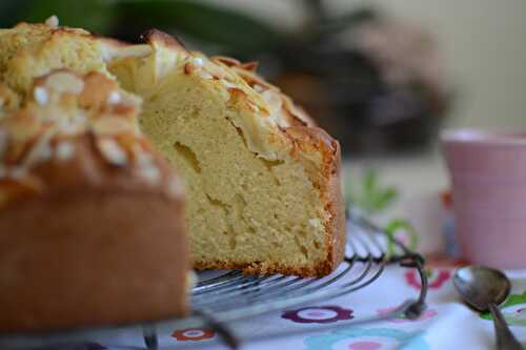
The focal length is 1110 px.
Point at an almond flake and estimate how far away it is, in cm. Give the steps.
Pixel: (65, 83)
Edges: (46, 79), (83, 86)
Size in the image = sqrt((83 - 46)**2 + (86 - 79)**2) = 38 px
Actual size ~ 1.6 cm
Depth = focal length * actual size / size in the image = 1110 * 1.6 / 38 = 46.7 cm
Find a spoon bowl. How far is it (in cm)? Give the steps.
Pixel: (482, 286)
Edges: (453, 279), (508, 293)
Size in the image = sqrt((508 - 453)**2 + (293 - 279)**2) = 57 px
Actual size ~ 2.9 cm
Depth = focal length * actual size / size in the image = 1110 * 2.9 / 57 = 56.5 cm
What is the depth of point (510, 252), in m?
0.643
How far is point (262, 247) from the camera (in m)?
0.561
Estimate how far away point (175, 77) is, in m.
0.540
